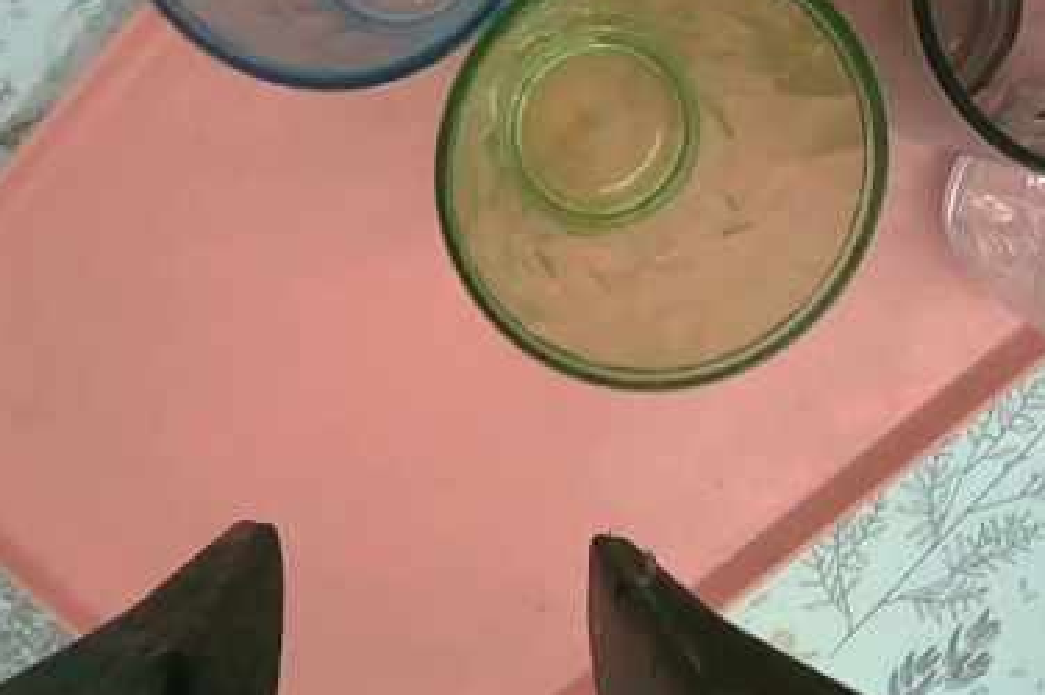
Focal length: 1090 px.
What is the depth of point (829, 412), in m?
0.357
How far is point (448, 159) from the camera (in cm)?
20.3
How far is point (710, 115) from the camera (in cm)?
30.9
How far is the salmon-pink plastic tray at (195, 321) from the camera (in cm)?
35.6
